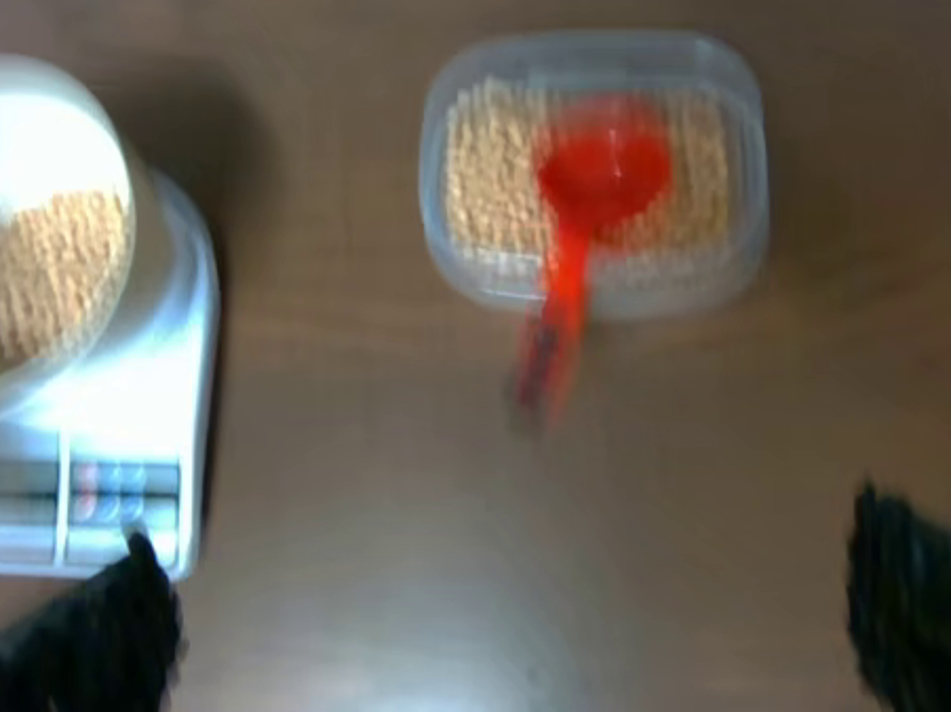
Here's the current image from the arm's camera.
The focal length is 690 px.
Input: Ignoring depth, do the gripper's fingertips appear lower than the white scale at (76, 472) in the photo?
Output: Yes.
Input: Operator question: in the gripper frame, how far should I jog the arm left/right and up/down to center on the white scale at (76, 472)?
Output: Go 22.6 cm to the left and 15.6 cm down.
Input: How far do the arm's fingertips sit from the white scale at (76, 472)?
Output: The fingertips are 36.1 cm from the white scale.
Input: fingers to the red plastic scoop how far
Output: 28.0 cm away.
